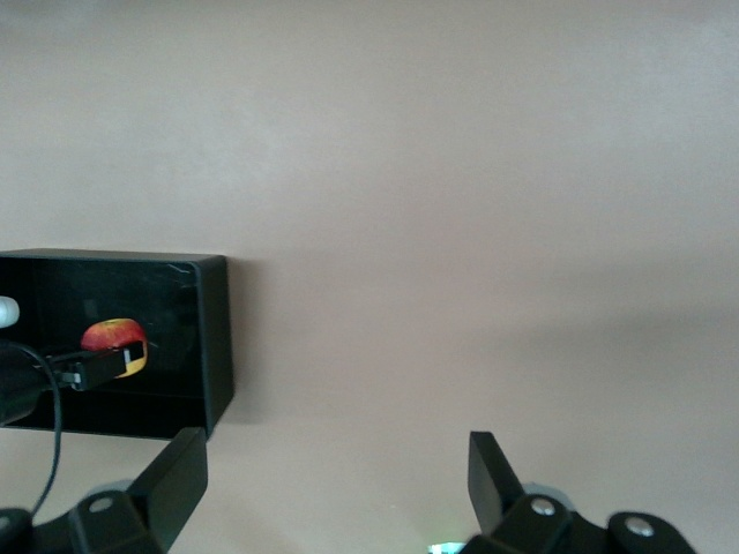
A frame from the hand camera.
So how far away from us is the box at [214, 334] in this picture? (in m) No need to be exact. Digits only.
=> 0.58
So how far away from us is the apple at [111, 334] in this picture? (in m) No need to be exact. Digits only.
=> 0.57
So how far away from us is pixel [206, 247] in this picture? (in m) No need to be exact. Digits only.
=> 0.63
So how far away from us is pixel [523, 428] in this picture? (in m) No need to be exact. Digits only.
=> 0.64
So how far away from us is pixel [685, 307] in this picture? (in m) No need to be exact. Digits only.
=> 0.58
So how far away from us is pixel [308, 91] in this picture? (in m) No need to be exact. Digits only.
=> 0.57
